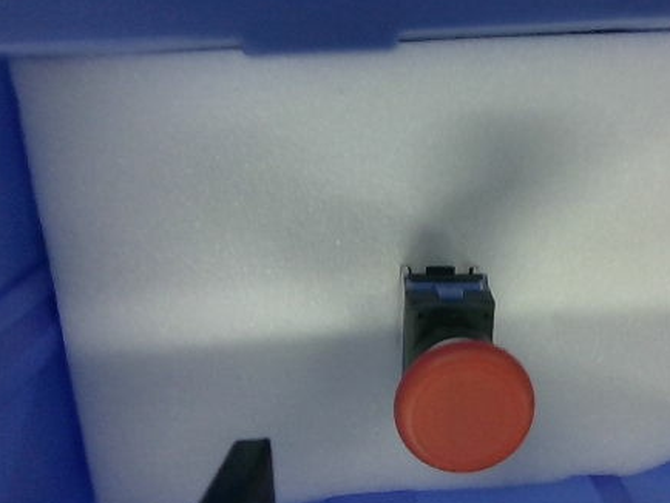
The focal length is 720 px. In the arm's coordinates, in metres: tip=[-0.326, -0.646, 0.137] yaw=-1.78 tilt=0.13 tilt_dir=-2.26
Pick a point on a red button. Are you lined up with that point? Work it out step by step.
Red button: at (463, 409)
Spot straight below the gripper: (465, 391)
Offset right in the image ~ 0.000 m
Offset up in the image ~ -0.005 m
Image right, in the arm's axes = (cos(yaw), sin(yaw)) = (cos(-1.78), sin(-1.78)) = (-0.208, -0.978)
Image up, in the arm's axes = (-sin(yaw), cos(yaw)) = (0.978, -0.208)
Move = offset right * image right + offset up * image up = 0.000 * (-0.208, -0.978) + (-0.005) * (0.978, -0.208) = (-0.005, 0.001) m
Target = tip + move = (-0.326, -0.646) + (-0.005, 0.001) = (-0.331, -0.645) m
Distance to move = sqrt((-0.005)**2 + 0.001**2) = 0.005 m
Lined up (within 0.02 m)? 0.005 < 0.02, so yes
